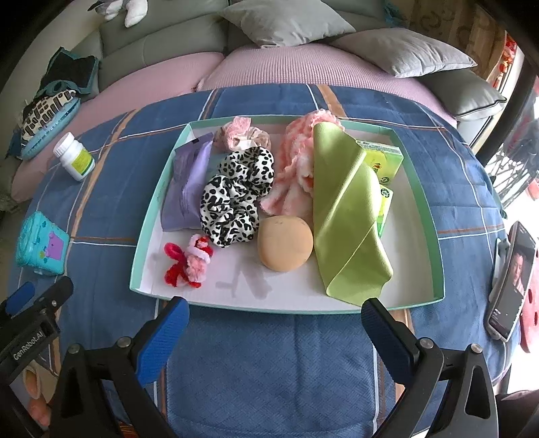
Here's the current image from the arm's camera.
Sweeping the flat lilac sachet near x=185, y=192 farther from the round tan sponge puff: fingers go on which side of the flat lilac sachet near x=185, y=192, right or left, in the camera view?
right

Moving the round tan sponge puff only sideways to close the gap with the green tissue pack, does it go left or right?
right

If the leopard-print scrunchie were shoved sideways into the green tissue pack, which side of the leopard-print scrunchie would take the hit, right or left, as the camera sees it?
right

